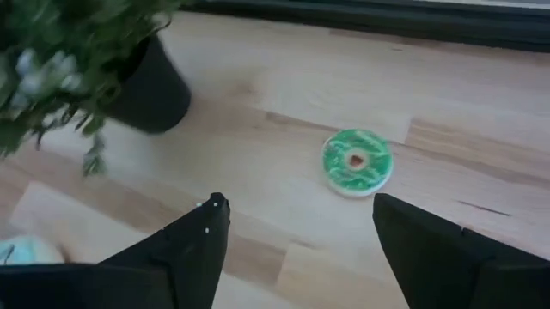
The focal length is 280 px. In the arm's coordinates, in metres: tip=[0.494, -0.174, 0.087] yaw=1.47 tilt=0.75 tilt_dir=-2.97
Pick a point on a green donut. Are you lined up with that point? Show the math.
Green donut: pixel (357, 160)
Spot straight below the gripper: (323, 229)
Gap right in the image ≈ 0.027 m
Gap up in the image ≈ 0.048 m
Image right, in the arm's axes = (cos(yaw), sin(yaw)) = (cos(1.47), sin(1.47)) = (0.101, 0.995)
Image up, in the arm's axes = (-sin(yaw), cos(yaw)) = (-0.995, 0.101)
Move = gap right × image right + gap up × image up = 0.027 × (0.101, 0.995) + 0.048 × (-0.995, 0.101) = (-0.045, 0.032) m
Goal = tip + move = (0.494, -0.174) + (-0.045, 0.032) = (0.449, -0.142) m
Distance to move = √((-0.045)² + 0.032²) = 0.055 m
Lined up (within 0.02 m)? 0.055 ≥ 0.02, so no
